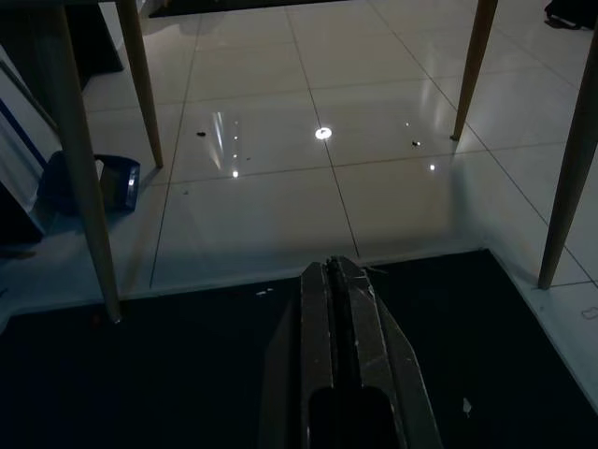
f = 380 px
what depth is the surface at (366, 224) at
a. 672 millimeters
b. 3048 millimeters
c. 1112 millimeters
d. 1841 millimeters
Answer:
c
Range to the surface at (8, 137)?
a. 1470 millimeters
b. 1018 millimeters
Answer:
b
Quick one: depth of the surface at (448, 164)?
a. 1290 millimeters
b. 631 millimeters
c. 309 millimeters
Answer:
a
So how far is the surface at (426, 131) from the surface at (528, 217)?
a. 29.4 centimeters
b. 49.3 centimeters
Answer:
b
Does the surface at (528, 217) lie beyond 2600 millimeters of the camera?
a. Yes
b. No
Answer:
b
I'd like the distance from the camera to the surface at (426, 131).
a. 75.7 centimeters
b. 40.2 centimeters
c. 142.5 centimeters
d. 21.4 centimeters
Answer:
c
